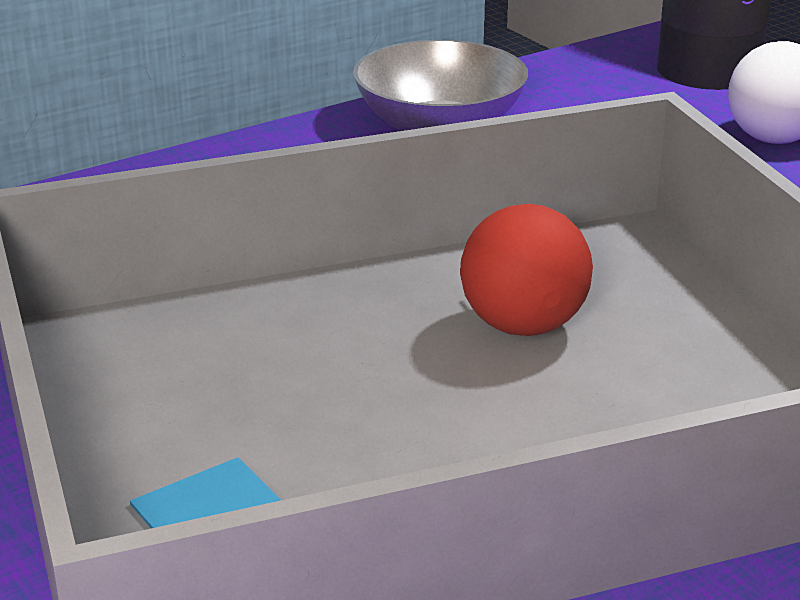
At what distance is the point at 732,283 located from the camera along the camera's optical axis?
2.642ft

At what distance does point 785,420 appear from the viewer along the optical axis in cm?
58.3

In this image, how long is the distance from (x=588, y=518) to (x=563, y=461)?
0.034 metres

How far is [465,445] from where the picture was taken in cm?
67.7

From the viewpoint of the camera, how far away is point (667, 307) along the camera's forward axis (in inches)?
30.84

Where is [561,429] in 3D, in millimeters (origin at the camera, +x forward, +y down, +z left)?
(688, 61, -76)

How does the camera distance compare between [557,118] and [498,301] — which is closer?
[498,301]

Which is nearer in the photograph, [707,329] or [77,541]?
[77,541]

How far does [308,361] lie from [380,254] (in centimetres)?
11.4

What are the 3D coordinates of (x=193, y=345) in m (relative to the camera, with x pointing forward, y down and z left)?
(0.751, 0.023, 0.106)

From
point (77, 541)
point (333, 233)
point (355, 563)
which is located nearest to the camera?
point (355, 563)

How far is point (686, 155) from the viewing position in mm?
834

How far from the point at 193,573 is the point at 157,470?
0.483ft

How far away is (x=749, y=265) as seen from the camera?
788 millimetres

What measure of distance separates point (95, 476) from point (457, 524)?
7.53 inches

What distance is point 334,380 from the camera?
2.374 feet

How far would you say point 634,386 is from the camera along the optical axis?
71.9 centimetres
